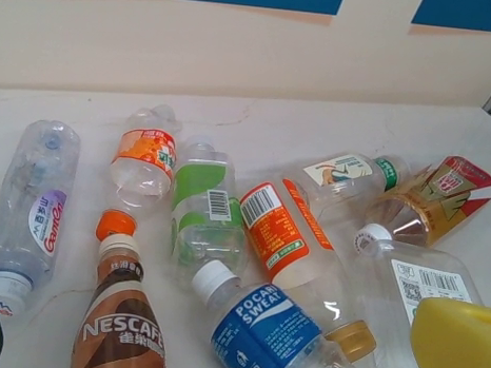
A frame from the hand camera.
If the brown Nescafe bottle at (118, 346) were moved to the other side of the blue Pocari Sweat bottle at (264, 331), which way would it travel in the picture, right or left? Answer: Right.
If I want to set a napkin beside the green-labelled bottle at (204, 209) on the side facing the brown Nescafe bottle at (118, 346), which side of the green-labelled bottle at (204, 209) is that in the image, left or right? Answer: Left.
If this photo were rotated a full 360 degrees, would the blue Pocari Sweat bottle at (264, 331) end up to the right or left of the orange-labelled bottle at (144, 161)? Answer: Right.
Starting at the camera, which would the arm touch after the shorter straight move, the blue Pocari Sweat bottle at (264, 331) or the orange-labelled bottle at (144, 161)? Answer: The blue Pocari Sweat bottle.
